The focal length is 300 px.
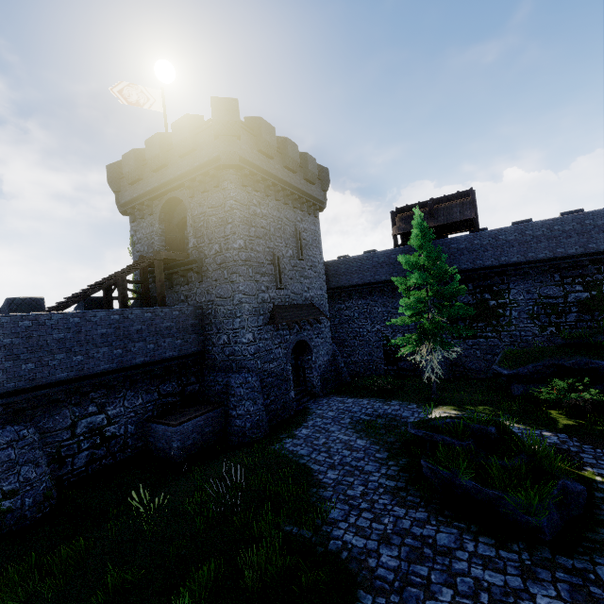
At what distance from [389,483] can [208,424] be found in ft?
28.7

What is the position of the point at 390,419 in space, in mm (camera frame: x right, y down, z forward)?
(4456, 5933, 15250)

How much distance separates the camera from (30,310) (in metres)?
14.1

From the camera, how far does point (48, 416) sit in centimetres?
1129

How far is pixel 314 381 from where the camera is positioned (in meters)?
20.9

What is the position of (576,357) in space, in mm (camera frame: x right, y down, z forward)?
(13809, 2781, 15211)

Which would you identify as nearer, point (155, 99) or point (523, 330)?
point (155, 99)

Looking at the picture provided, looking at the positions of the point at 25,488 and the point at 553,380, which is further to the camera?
the point at 553,380

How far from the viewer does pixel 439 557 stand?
255 inches

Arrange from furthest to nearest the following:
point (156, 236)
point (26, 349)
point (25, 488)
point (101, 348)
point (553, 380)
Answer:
1. point (156, 236)
2. point (553, 380)
3. point (101, 348)
4. point (26, 349)
5. point (25, 488)

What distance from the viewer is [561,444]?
10812 millimetres

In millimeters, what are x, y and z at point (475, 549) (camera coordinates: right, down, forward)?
(3727, 5332, 6500)

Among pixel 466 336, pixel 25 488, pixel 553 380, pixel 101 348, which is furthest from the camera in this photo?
pixel 466 336

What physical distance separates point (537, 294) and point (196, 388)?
22.8 m

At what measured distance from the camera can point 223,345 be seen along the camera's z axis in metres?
16.4

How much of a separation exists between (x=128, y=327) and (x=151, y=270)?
620 cm

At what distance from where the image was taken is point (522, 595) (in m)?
5.38

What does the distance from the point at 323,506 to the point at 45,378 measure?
10596mm

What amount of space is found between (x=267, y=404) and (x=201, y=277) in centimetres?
785

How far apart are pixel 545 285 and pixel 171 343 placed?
77.7ft

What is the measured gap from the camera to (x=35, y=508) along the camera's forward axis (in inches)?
379

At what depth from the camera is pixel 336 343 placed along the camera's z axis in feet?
93.2

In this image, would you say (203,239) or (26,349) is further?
(203,239)
